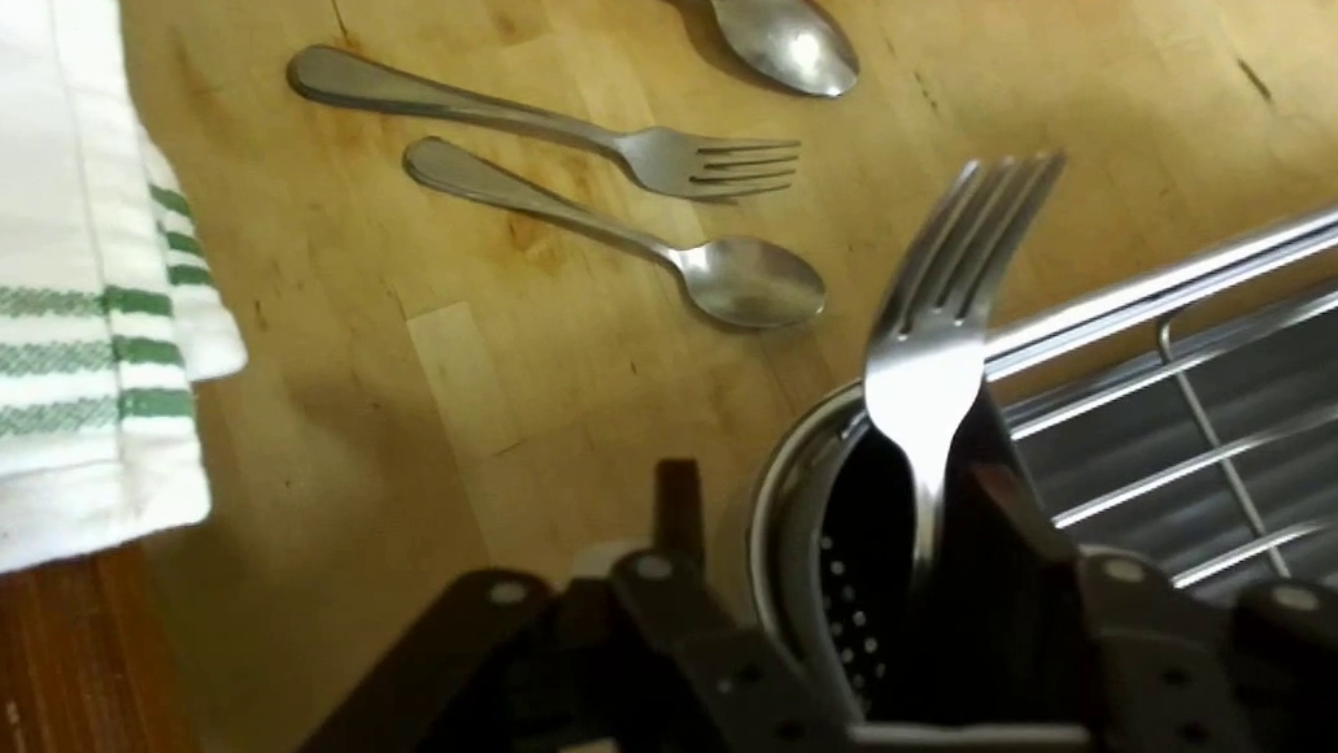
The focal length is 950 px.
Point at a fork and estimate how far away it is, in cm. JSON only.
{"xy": [687, 165], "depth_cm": 37.1}
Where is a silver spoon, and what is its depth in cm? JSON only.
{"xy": [755, 288], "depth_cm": 34.8}
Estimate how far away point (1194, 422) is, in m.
0.31
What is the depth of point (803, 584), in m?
0.19
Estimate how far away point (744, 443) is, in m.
0.35
